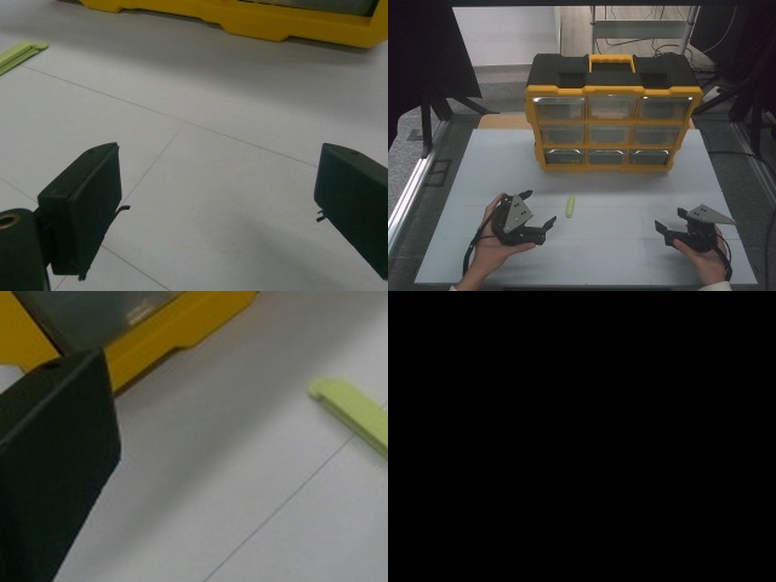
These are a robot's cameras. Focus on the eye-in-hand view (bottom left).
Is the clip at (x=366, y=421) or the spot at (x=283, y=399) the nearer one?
That would be the clip at (x=366, y=421).
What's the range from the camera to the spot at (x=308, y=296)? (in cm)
Roughly 28.3 centimetres.
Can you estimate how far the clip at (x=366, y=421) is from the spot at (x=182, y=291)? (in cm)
My estimate is 13.7 centimetres.
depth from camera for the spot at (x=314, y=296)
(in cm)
That's 28.1 centimetres.
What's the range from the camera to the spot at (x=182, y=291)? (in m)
About 0.282 metres from the camera.
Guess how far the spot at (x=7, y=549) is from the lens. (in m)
Estimated at 0.076 metres.
